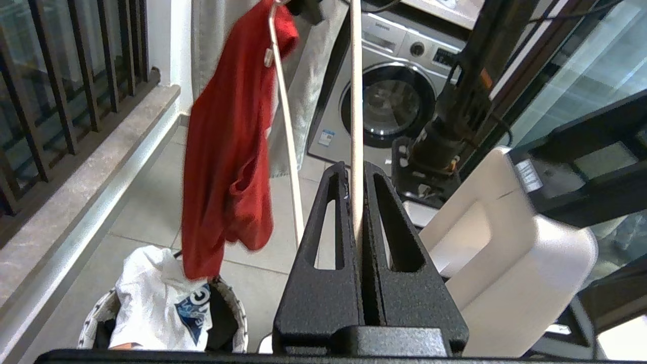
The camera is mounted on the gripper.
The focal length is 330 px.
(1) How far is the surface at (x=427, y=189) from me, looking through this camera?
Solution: 0.649m
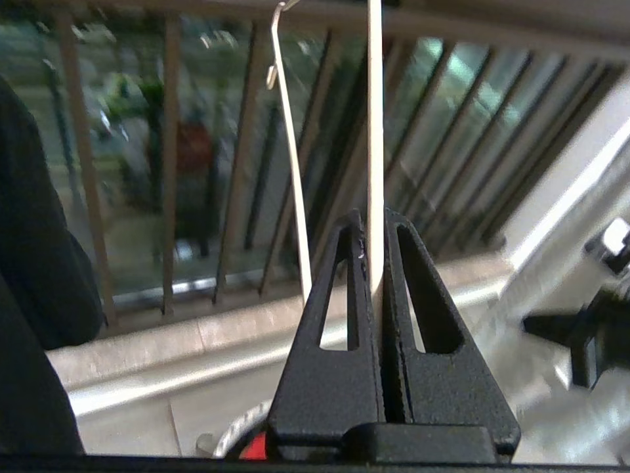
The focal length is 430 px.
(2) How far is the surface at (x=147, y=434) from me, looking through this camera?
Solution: 1.224m
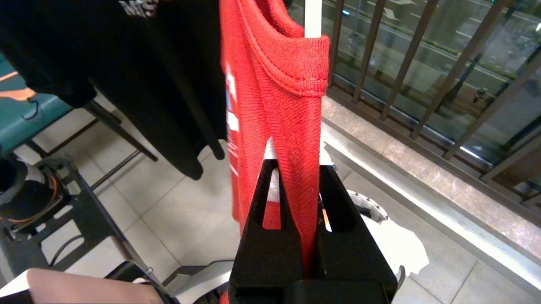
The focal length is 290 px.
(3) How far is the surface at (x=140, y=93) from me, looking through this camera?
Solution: 0.577m
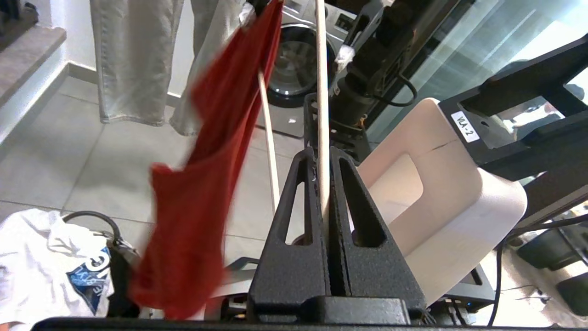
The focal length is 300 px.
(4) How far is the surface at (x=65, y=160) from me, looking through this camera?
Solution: 1.280m
